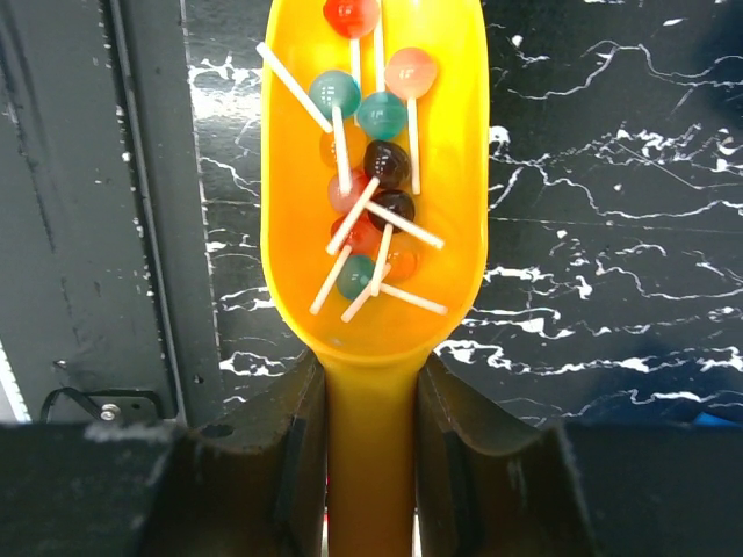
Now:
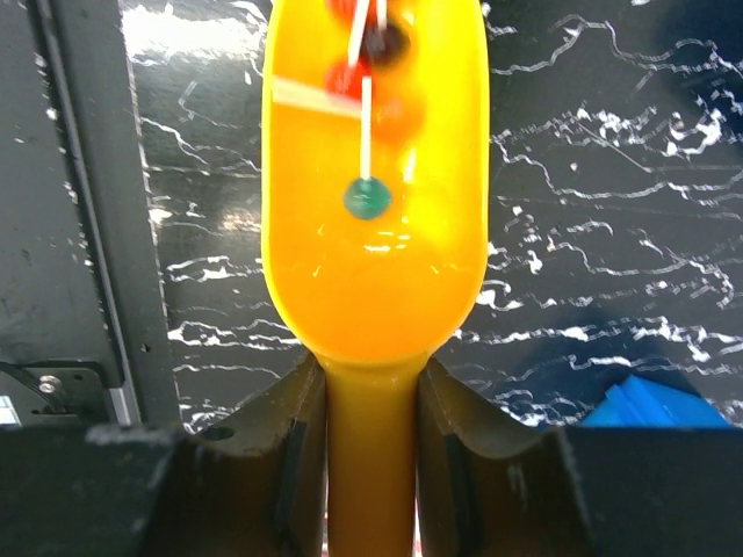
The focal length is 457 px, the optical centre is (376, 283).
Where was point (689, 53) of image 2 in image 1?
[730, 69]
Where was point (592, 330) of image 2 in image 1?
[653, 360]
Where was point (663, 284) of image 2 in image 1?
[728, 310]
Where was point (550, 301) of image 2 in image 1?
[604, 328]
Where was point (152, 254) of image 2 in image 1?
[207, 286]
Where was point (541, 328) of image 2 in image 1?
[596, 359]
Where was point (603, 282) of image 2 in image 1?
[660, 308]
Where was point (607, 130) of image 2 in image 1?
[650, 149]
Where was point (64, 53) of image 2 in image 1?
[139, 105]
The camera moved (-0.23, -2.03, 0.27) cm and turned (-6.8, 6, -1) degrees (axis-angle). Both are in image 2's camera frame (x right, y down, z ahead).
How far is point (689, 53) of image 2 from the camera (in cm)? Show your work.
In image 1: (730, 69)
Lens distortion: small
Without the rotation = (730, 69) rotated by (6.8, -6, 1) degrees = (682, 24)
Disparity in y = 24 - 53 = -29 px
Pixels from centre = 24 - 283 = -259 px
Depth = (focal length · move down - pixels from centre · move ahead) / disparity = (457 · (-2.03) - (-259) · 0.27) / (-29) = (-927.71 - (-69.93)) / (-29) = -857.78 / (-29) = 29.6 cm
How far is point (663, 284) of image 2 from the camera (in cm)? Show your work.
In image 1: (728, 310)
Lens distortion: small
Without the rotation = (728, 310) rotated by (6.8, -6, 1) degrees = (657, 261)
Disparity in y = 261 - 284 = -23 px
Pixels from centre = 261 - 283 = -22 px
Depth = (focal length · move down - pixels from centre · move ahead) / disparity = (457 · (-2.03) - (-22) · 0.27) / (-23) = (-927.71 - (-5.94)) / (-23) = -921.77 / (-23) = 40.1 cm
